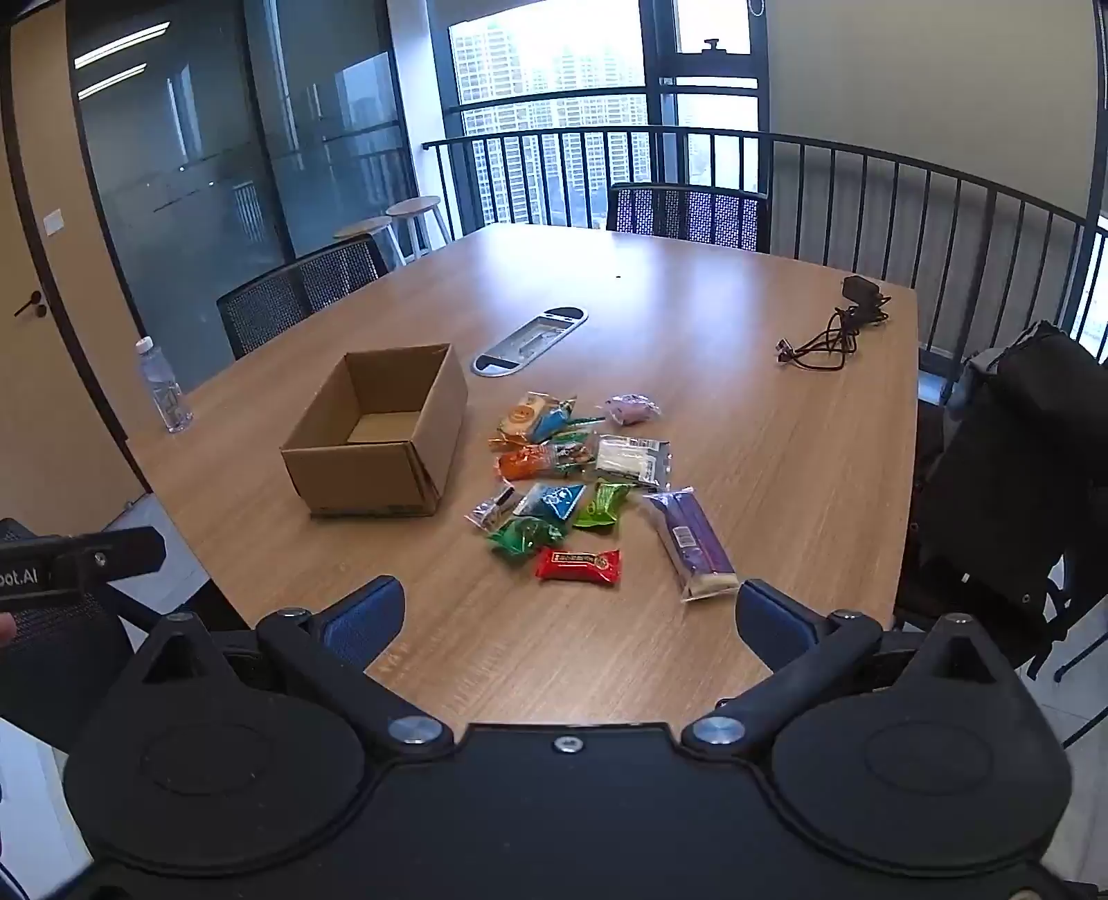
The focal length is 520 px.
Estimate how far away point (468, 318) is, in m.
0.92
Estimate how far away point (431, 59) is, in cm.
217.8
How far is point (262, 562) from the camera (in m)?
0.49
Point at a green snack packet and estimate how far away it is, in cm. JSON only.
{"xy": [602, 511], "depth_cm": 48.5}
